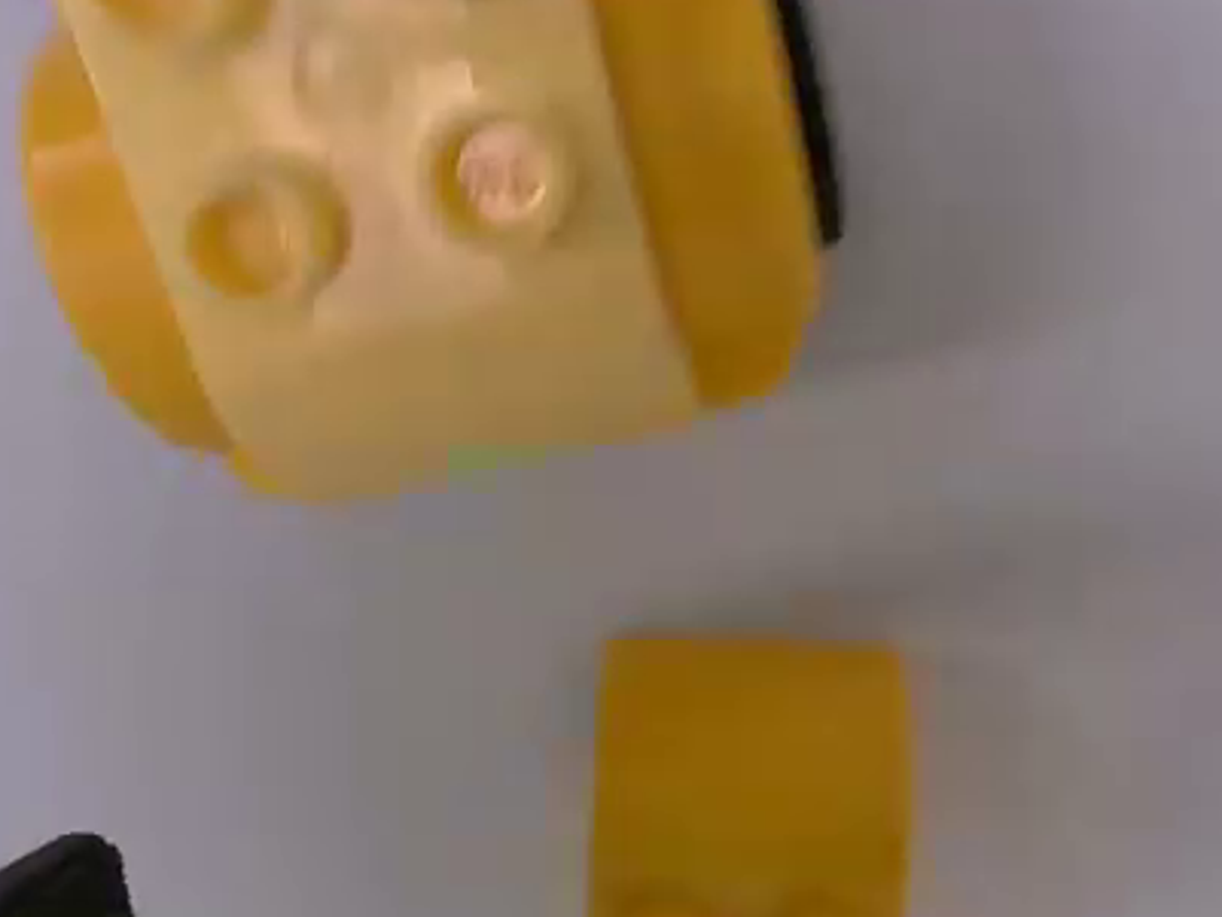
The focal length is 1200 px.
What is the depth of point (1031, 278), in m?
0.115
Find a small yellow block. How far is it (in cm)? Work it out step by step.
Position in the image: (754, 888)
Opposite edges: (585, 887), (907, 904)
Size in pixels = √((907 − 585)² + (904 − 887)²) = 322 px
Physical size ≈ 3.0 cm
Distance = focal length × physical size / size in pixels = 1200 × 3.0 / 322 = 11.2 cm
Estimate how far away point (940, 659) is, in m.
0.129
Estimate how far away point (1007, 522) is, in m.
0.123
